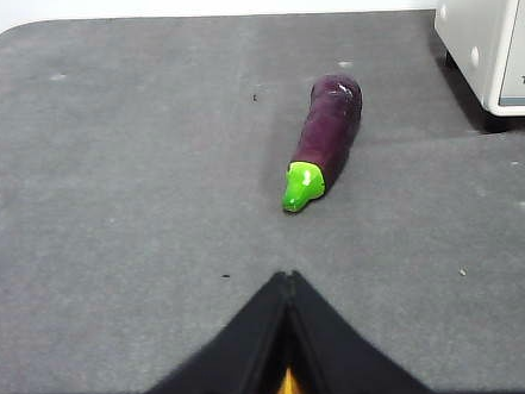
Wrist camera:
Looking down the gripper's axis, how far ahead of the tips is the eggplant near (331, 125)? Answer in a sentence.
Projected onto the approach axis, the distance from the fingertips to the eggplant near (331, 125) comes to 28.1 centimeters.
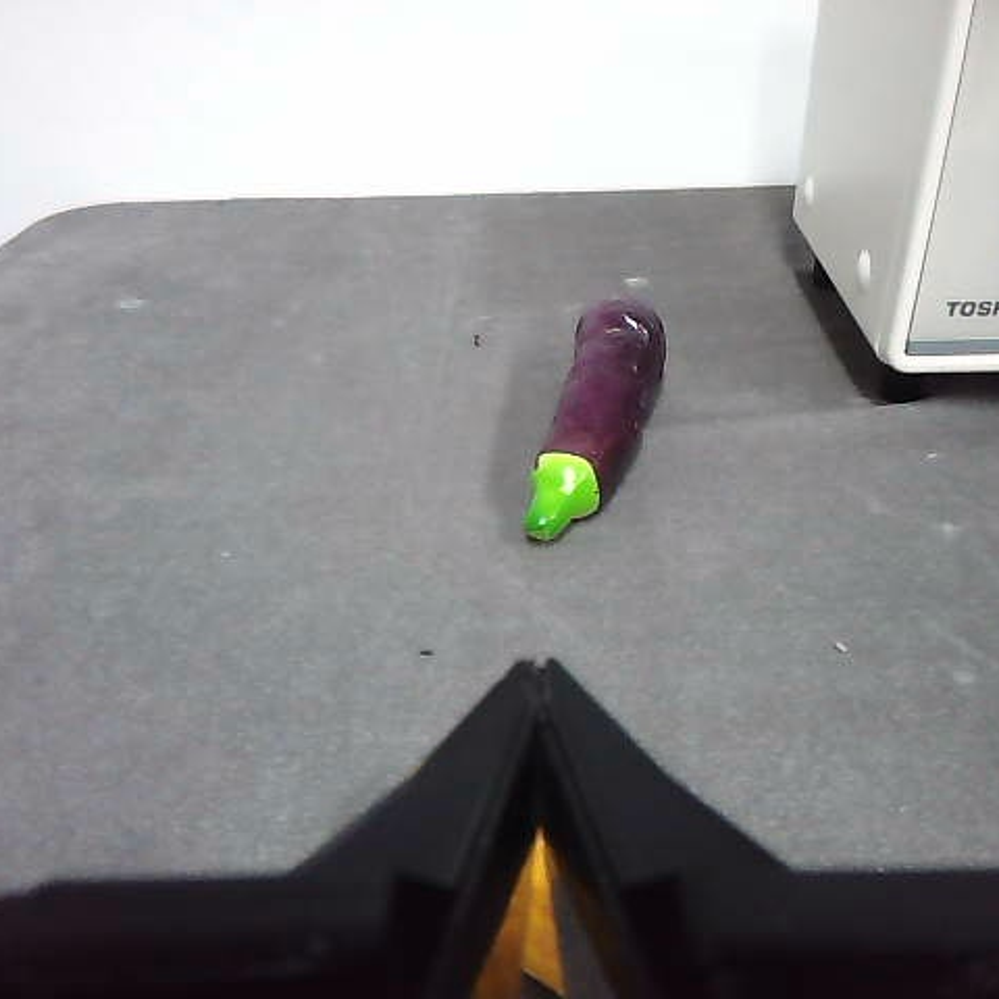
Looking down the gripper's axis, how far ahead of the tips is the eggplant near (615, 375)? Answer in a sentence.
Projected onto the approach axis, the distance from the fingertips to the eggplant near (615, 375) comes to 28.9 centimeters.
